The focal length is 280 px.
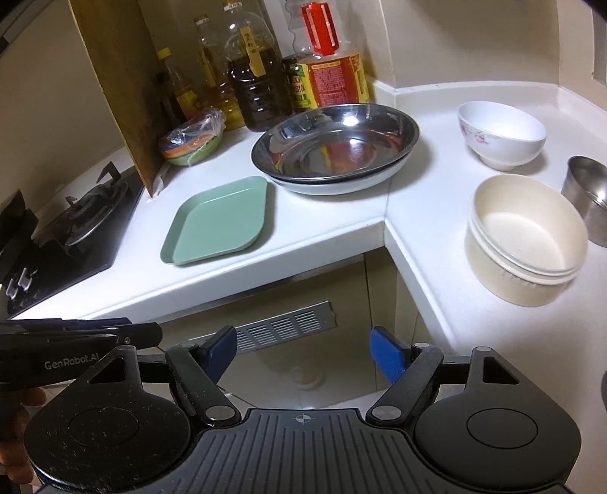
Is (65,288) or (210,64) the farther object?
(210,64)

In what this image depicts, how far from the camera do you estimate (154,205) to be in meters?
0.46

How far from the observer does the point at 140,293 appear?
1.021 feet

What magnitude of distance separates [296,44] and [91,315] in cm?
53.1

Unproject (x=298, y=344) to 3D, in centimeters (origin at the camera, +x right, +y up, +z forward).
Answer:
(-0.6, -14.0, 48.3)

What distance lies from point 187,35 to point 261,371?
2.458 feet

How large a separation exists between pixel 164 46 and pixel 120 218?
0.46 m

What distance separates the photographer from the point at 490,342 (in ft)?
0.57

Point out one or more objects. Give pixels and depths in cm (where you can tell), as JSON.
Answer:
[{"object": "white flowered bowl", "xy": [501, 135]}, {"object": "cabinet vent", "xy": [266, 329], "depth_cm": 43.0}, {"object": "steel cup", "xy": [588, 194]}, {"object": "green square plate", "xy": [217, 220], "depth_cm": 35.4}, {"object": "steel dish", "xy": [336, 143], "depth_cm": 37.8}]

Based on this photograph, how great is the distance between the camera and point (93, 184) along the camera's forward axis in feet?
2.18

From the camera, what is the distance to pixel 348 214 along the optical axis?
0.980 ft

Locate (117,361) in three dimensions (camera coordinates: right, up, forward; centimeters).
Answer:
(-5.9, -3.1, 7.3)

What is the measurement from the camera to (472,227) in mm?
195

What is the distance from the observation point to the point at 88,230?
47.0cm

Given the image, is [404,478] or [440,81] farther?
[440,81]

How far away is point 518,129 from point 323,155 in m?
0.28

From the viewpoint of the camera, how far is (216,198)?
390 millimetres

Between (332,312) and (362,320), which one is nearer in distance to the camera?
(332,312)
